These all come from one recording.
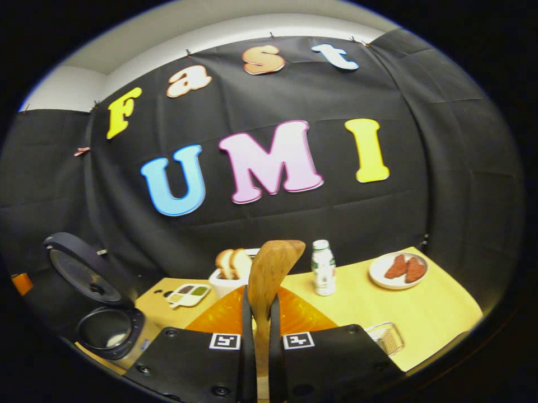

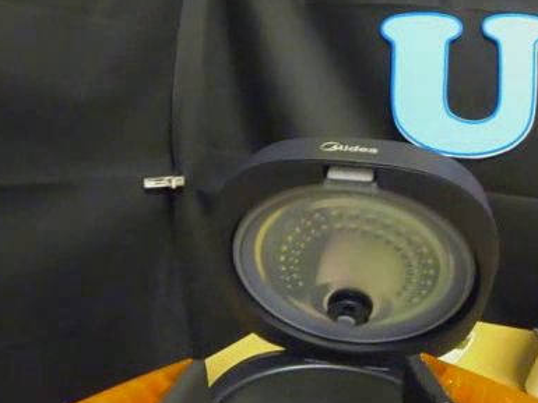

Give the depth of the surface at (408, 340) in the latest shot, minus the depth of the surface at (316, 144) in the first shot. -11.1 inches.
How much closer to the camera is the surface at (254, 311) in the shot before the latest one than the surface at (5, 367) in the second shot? 25.0 inches.
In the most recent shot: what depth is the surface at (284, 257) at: About 15.4 inches.
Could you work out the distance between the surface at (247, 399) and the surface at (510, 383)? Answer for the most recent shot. About 17.4 inches.
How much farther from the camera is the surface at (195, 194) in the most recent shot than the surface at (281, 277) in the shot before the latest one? 38.9 inches.
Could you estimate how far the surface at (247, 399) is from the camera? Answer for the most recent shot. About 15.7 inches.
